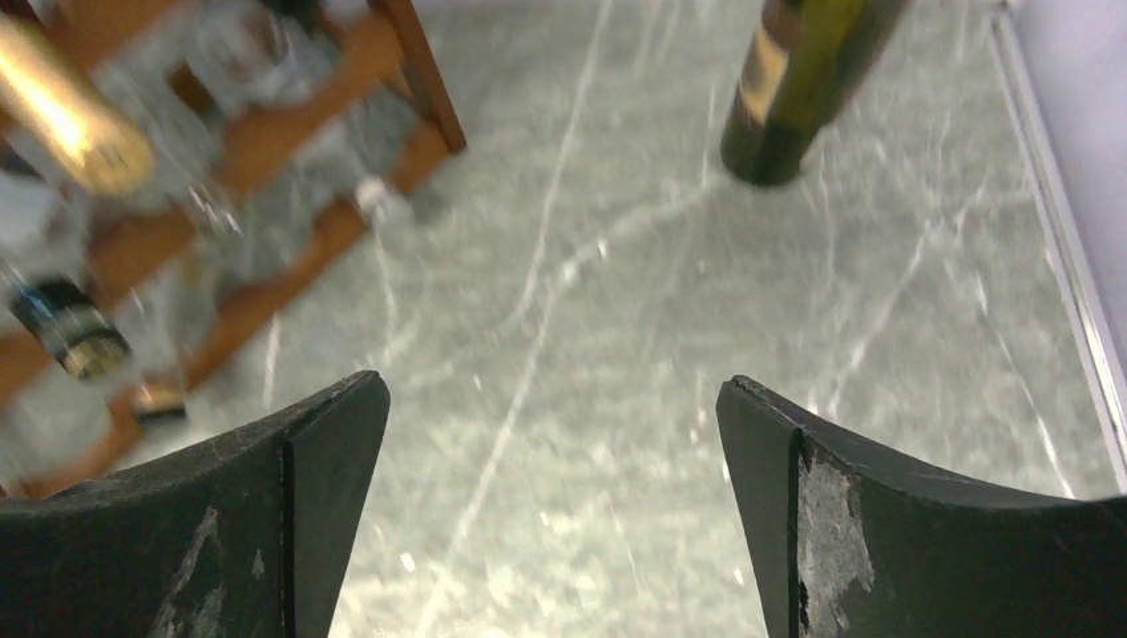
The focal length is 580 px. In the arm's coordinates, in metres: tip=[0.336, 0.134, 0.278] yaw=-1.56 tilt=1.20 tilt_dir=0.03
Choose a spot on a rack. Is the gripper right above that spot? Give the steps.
Rack: at (386, 60)
Spot straight below the gripper: (590, 468)
Offset right in the image ≈ -0.123 m
Offset up in the image ≈ 0.243 m
Image right, in the arm's axes = (cos(yaw), sin(yaw)) = (cos(-1.56), sin(-1.56)) = (0.011, -1.000)
Image up, in the arm's axes = (-sin(yaw), cos(yaw)) = (1.000, 0.011)
Move = offset right × image right + offset up × image up = -0.123 × (0.011, -1.000) + 0.243 × (1.000, 0.011) = (0.242, 0.126) m
New position = tip + move = (0.336, 0.134) + (0.242, 0.126) = (0.578, 0.260) m
Length of the move = √(0.242² + 0.126²) = 0.273 m
Lined up (within 0.02 m)? 0.273 ≥ 0.02, so no
